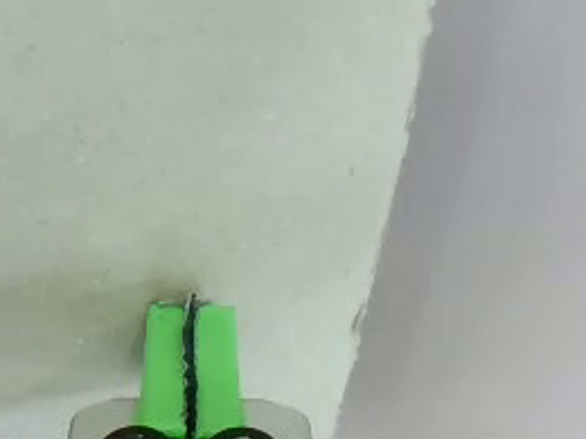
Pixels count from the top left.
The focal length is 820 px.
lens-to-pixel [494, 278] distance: 27 cm
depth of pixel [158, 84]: 11 cm
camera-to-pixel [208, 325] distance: 13 cm
